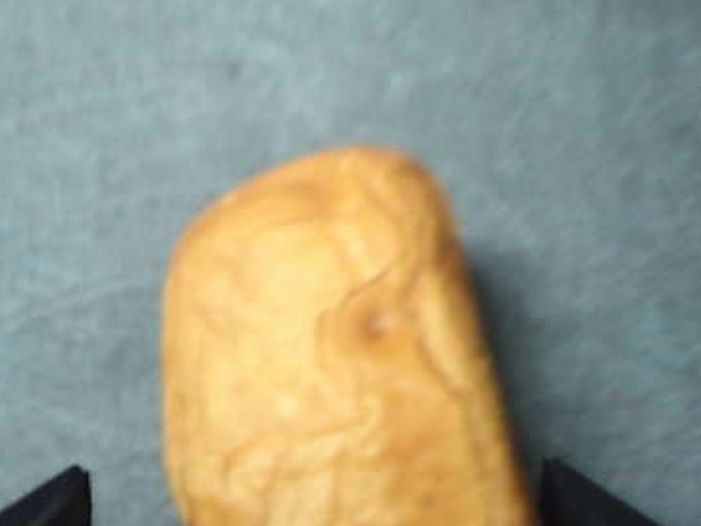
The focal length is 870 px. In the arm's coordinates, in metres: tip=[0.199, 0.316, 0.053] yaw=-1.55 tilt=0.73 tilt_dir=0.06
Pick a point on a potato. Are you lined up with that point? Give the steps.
Potato: pixel (347, 463)
Going straight down, the gripper lands at: (320, 492)
Error right in the image ≈ 0.004 m
Error up in the image ≈ 0.001 m
Image right, in the arm's axes = (cos(yaw), sin(yaw)) = (cos(-1.55), sin(-1.55)) = (0.021, -1.000)
Image up, in the arm's axes = (-sin(yaw), cos(yaw)) = (1.000, 0.021)
Move = error right × image right + error up × image up = 0.004 × (0.021, -1.000) + 0.001 × (1.000, 0.021) = (0.001, -0.004) m
Target = tip + move = (0.199, 0.316) + (0.001, -0.004) = (0.200, 0.312) m
Length of the move = √(0.001² + (-0.004)²) = 0.004 m
Lined up (within 0.02 m)? 0.004 < 0.02, so yes
